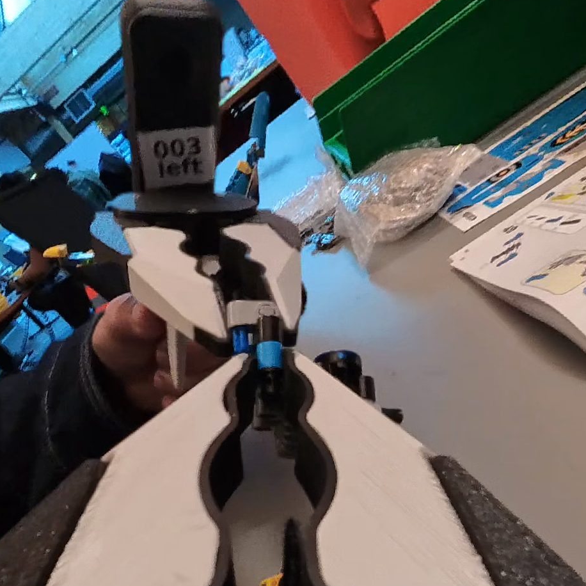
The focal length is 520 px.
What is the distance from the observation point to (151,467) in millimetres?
87

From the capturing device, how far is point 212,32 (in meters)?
0.261

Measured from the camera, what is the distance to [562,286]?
0.257 metres

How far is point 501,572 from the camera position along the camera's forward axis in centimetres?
6.7

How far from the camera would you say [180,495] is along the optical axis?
80mm

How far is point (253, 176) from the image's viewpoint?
0.918m

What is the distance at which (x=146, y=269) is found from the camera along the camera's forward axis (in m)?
0.196
